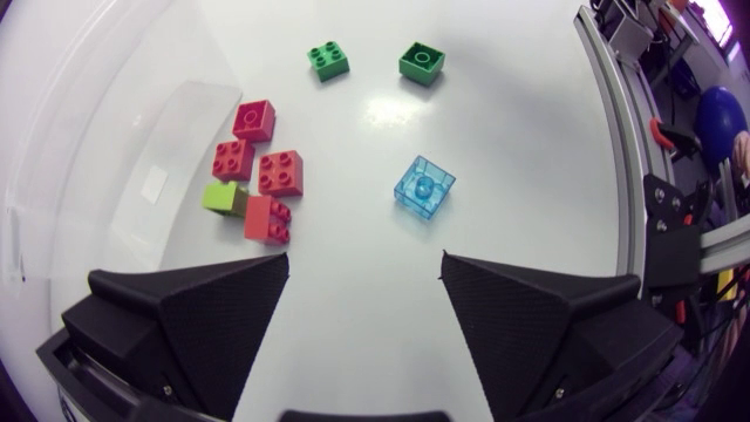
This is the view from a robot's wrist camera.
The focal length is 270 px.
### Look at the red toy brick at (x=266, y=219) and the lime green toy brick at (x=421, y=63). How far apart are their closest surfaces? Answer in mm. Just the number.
153

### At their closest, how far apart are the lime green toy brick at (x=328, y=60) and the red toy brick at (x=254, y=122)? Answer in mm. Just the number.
52

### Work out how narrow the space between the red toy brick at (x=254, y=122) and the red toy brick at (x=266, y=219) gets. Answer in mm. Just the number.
61

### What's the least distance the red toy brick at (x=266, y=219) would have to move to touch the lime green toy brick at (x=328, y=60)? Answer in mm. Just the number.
124

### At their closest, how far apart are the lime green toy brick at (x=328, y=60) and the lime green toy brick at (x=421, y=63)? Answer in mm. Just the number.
50

